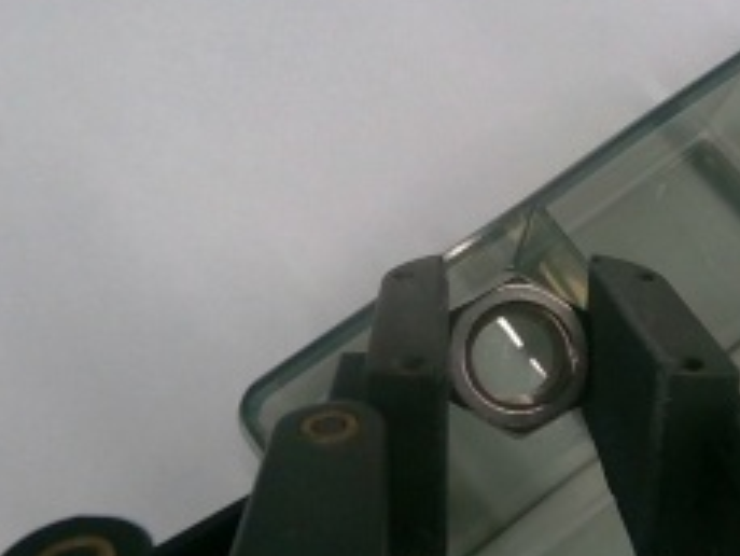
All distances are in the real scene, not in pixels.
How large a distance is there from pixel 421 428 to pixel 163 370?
4.11 inches

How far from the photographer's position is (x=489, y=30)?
0.608ft

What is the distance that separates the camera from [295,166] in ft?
0.584

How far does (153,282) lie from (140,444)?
37mm

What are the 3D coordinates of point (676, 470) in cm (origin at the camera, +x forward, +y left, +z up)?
(7.1, -3.3, -2.0)

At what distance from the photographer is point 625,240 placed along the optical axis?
6.48 inches

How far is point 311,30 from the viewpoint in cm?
18.9

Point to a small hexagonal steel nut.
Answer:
[512, 353]

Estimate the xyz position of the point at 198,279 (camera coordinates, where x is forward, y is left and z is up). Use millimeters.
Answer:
(171, 40, 0)

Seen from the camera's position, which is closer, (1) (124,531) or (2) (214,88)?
(1) (124,531)

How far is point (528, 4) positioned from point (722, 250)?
0.083 metres

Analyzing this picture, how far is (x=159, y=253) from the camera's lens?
0.174m

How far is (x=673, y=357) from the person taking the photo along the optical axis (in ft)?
0.236

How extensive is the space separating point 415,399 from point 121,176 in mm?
129

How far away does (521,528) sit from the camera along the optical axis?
14.9 centimetres

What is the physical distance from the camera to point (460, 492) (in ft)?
0.501

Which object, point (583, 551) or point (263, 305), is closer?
point (583, 551)
